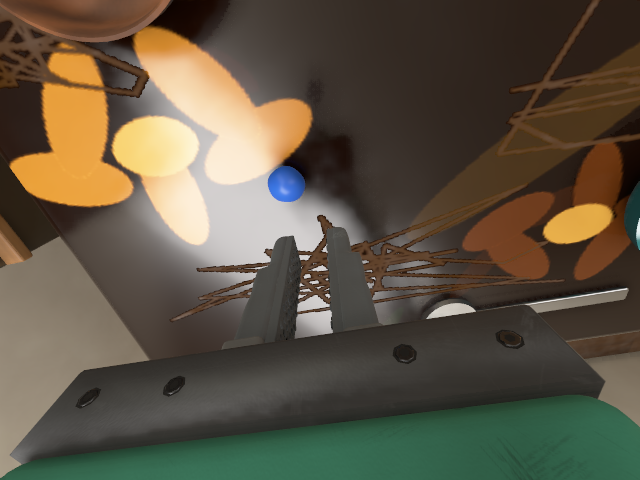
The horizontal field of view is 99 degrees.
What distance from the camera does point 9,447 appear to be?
0.720 meters

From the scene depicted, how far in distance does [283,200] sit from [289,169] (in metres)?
0.022

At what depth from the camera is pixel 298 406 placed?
0.167ft

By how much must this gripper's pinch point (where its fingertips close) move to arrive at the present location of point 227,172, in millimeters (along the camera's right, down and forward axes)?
(-65, -54, 52)

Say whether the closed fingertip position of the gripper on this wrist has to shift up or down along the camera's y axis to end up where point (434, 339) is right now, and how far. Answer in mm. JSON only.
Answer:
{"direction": "down", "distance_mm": 17}

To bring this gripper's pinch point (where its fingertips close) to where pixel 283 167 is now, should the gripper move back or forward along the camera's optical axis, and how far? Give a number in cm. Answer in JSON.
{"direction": "forward", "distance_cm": 3.7}

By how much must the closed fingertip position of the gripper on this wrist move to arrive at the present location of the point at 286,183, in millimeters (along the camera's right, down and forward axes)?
(-19, -42, 32)

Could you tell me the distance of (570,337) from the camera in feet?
0.951

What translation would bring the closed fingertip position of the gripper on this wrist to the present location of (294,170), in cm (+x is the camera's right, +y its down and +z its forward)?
(-1.4, -5.3, 3.8)

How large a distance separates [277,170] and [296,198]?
23 millimetres

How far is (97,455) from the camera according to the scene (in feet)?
0.167

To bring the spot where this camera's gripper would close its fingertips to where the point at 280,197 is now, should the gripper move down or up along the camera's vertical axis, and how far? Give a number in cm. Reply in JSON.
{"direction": "up", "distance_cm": 3.4}

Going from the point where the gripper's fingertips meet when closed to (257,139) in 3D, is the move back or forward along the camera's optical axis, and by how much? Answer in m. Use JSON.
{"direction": "forward", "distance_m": 0.041}

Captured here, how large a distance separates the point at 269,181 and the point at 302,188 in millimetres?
23

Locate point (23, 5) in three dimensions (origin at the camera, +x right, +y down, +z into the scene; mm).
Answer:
(-146, -116, 135)

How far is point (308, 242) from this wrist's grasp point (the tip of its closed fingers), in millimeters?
80

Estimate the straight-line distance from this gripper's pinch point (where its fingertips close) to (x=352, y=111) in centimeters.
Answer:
10.1

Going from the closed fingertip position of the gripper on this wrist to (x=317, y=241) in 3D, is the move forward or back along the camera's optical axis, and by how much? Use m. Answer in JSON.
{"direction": "forward", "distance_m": 0.080}

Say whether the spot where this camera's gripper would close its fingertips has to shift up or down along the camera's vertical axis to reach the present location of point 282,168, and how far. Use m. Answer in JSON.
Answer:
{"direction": "up", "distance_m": 0.053}

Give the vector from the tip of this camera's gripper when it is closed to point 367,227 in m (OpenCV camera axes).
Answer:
(0.043, -0.014, 0.074)
